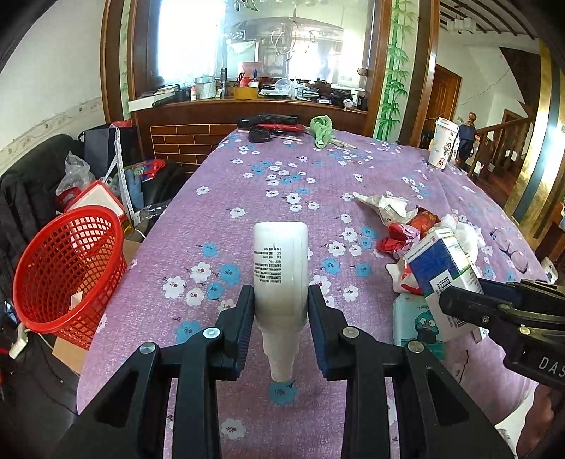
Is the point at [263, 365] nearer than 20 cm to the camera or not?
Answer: yep
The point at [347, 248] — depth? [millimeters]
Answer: The point at [347, 248] sits 266 mm from the camera.
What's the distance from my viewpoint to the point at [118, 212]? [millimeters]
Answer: The point at [118, 212] lies at roughly 578 mm from the camera.
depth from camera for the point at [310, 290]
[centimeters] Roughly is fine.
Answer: The depth of the point at [310, 290] is 11 cm.
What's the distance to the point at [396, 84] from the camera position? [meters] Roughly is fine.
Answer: Relative to the camera, the point at [396, 84] sits at a depth of 0.78 m.
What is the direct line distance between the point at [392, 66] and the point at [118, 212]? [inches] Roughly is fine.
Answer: The distance separating the point at [392, 66] and the point at [118, 212] is roughly 53 in.
